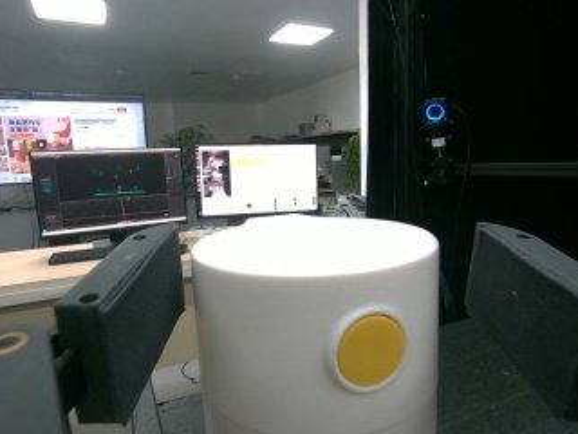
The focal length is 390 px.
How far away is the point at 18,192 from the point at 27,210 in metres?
0.266

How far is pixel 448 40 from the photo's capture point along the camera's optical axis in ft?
3.676

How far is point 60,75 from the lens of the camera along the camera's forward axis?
4.625 m

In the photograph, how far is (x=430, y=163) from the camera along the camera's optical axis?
1172 millimetres

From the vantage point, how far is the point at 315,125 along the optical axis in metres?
5.590

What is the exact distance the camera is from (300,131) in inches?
232.56

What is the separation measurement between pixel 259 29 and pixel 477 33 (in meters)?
3.341

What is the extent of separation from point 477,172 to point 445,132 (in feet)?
0.482

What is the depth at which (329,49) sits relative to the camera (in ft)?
14.794

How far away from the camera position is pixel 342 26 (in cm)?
394.1

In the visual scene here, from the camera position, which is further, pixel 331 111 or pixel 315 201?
pixel 331 111

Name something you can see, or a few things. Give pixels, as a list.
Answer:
- round yellow button [371,349]

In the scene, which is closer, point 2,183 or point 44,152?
point 44,152

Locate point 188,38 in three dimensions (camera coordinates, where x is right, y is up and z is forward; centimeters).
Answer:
(-102.9, 183.0, 403.8)

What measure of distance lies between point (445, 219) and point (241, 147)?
94.3 cm

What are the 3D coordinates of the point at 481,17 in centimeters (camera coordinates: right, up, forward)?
(50.9, 52.8, 102.5)

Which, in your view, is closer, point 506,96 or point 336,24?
point 506,96

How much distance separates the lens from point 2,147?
3.491 meters
